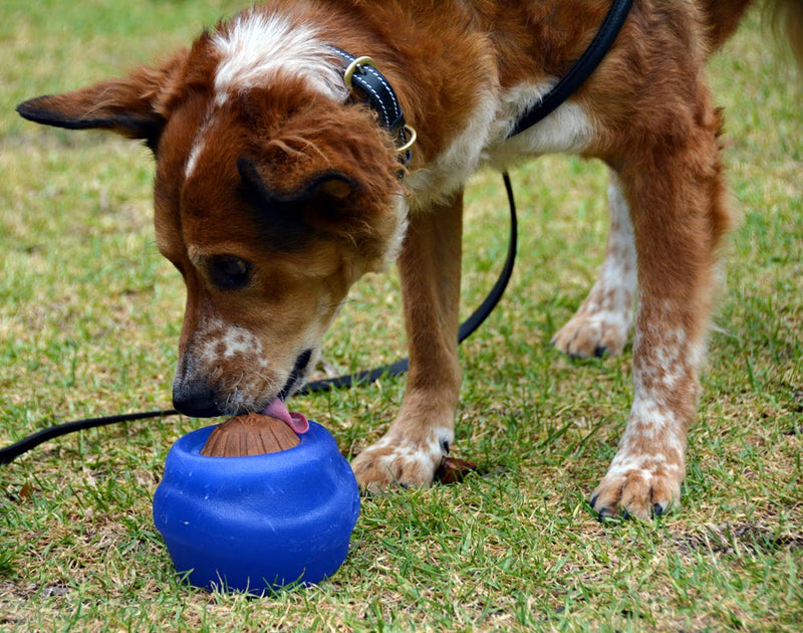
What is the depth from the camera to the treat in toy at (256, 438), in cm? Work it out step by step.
Edges: (200, 451), (299, 442)
Real size across the line of sight ≈ 25.7 cm
Apparent size = sqrt((299 - 200)^2 + (451 - 442)^2) = 99 px
Focal length ≈ 940 px
Distance from the camera = focal length * real size / apparent size = 940 * 25.7 / 99 = 244.0 cm
